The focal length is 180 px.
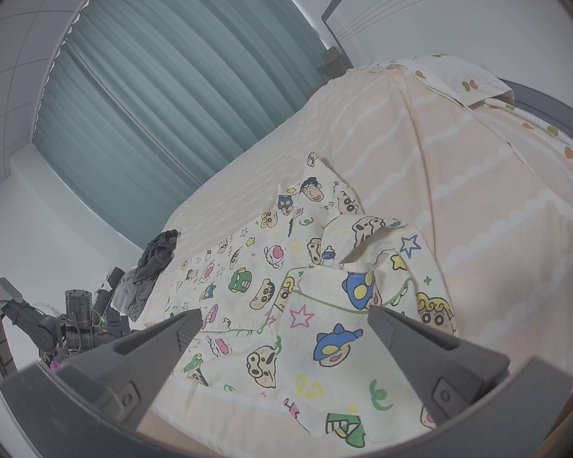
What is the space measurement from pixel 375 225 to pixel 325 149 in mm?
274

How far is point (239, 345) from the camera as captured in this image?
0.713 ft

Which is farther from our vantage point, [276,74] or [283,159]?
[276,74]

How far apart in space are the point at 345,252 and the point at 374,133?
0.218 metres

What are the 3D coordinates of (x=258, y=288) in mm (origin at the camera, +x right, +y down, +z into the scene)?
(-45, 99, 286)

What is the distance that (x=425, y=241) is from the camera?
6.32 inches

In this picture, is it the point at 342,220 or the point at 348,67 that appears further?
the point at 348,67

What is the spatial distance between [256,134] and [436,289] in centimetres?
166.7

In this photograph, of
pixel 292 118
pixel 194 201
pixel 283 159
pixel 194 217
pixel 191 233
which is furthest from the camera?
pixel 194 201

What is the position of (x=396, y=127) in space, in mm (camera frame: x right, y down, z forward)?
(177, -160, 236)

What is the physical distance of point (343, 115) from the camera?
1.132 feet

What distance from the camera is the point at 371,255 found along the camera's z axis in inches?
7.50

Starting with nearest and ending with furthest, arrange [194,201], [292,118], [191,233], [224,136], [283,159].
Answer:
[283,159]
[191,233]
[292,118]
[194,201]
[224,136]

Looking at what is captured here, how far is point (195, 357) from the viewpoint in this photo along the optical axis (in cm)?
24.9

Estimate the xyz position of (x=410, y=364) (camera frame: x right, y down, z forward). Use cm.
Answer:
(5.2, 5.6, 5.5)

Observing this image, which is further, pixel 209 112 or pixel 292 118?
pixel 209 112

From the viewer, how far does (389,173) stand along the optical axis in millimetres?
228

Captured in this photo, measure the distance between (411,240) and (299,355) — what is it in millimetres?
161

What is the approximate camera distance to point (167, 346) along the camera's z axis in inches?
2.22

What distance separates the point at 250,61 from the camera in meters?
1.059

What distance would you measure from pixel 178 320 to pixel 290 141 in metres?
0.726

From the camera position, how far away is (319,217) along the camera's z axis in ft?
0.910

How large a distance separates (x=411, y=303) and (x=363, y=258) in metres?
0.071
